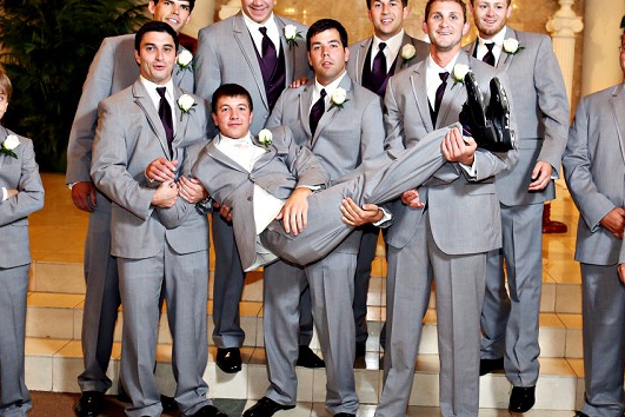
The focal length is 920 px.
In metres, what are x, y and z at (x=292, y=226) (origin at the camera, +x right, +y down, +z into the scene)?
(-0.08, 0.07, 3.77)

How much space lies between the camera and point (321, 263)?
3.99 metres

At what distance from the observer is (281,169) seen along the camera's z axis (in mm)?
4001

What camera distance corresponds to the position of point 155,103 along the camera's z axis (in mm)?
3987

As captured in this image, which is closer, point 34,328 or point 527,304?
point 527,304

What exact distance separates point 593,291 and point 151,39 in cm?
221

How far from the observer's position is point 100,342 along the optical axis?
429 cm

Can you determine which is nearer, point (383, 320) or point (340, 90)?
point (340, 90)

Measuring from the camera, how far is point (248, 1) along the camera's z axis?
166 inches

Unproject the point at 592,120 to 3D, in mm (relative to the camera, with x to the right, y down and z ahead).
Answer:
(1269, -396, 4070)

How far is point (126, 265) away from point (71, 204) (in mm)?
4102

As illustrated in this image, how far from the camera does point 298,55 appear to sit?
4431 millimetres

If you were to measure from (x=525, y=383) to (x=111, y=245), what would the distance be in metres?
1.97

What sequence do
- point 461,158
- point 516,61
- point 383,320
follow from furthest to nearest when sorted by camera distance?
point 383,320 > point 516,61 > point 461,158

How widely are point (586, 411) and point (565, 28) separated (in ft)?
18.5

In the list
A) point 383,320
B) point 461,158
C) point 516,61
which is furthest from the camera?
point 383,320

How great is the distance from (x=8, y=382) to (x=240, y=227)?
3.72 feet

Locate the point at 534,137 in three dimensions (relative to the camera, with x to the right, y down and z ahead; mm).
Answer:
(1021, -326, 4141)

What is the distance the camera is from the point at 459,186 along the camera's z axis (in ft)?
12.0

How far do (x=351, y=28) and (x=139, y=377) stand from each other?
6.44 metres

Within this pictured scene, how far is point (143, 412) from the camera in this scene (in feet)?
13.1

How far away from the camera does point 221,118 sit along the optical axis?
3902mm

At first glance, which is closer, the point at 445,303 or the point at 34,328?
the point at 445,303
